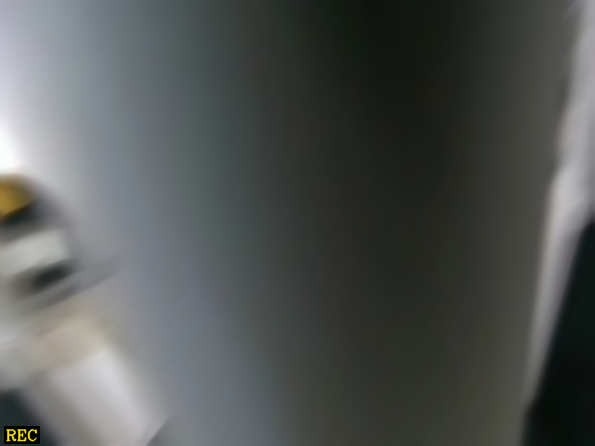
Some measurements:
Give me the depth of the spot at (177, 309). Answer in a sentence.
Judging by eye, the spot at (177, 309) is 3.0 inches from the camera.

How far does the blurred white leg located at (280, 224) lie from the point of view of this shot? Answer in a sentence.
Relative to the camera, the blurred white leg located at (280, 224) sits at a depth of 2.5 inches.

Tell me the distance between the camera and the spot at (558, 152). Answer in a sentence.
The z-distance from the camera to the spot at (558, 152) is 2.6 inches.

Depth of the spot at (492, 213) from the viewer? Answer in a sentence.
Along the camera's viewing axis, the spot at (492, 213) is 2.6 inches out.

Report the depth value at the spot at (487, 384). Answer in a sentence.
In camera coordinates, the spot at (487, 384) has a depth of 3.2 inches.

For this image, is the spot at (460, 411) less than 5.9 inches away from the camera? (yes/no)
yes

